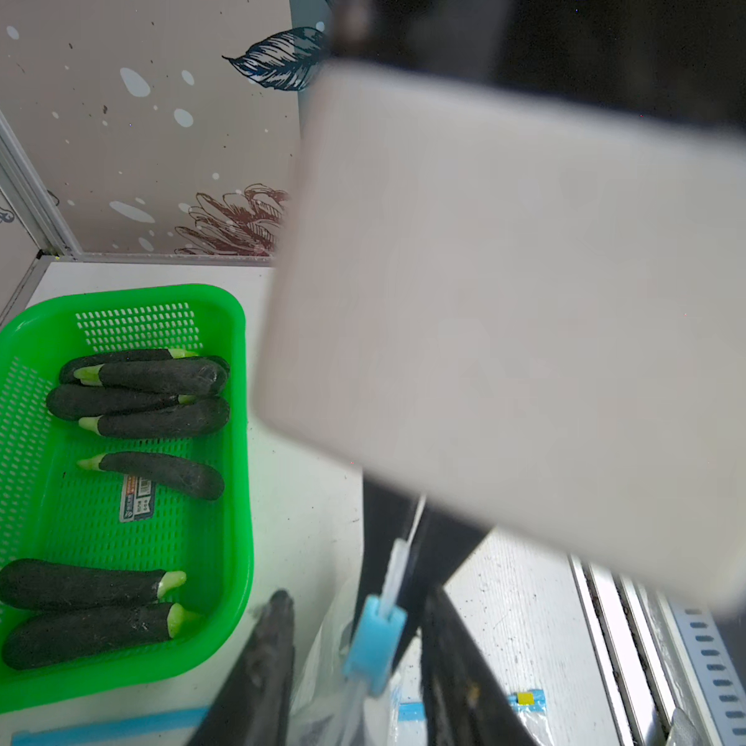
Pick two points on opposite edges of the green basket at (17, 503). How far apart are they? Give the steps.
True size ≈ 37.7 cm
Edges: (53, 300), (67, 697)
Size in the image = sqrt((67 - 53)^2 + (697 - 300)^2) = 397 px
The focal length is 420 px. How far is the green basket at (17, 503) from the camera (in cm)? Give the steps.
Depth = focal length * true size / size in the image = 420 * 37.7 / 397 = 39.9 cm
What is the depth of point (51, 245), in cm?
69.5
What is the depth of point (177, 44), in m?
0.480
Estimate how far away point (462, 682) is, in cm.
6.7
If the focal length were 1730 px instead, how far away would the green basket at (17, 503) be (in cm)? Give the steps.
Depth = focal length * true size / size in the image = 1730 * 37.7 / 397 = 164.3 cm
